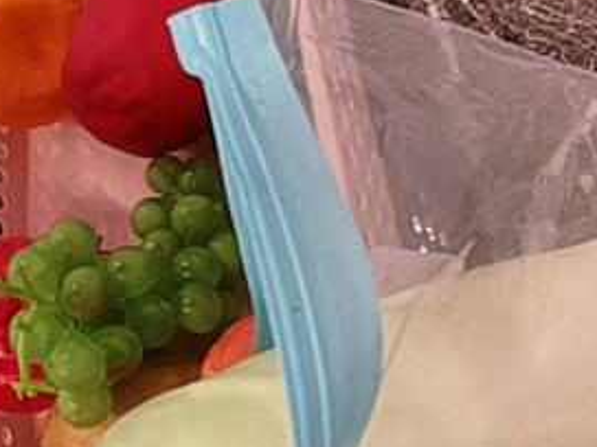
A string stretched from point (110, 296) to point (102, 90) would measure 0.084 m.
In camera coordinates, point (102, 90) has a depth of 0.282 m.
Of point (200, 439) and point (49, 77), the camera is farther from point (49, 77).
Measured from the camera, the closer of point (58, 274) and point (34, 169) is point (58, 274).
The distance of point (200, 439) from point (49, 77) is about 0.266 m.
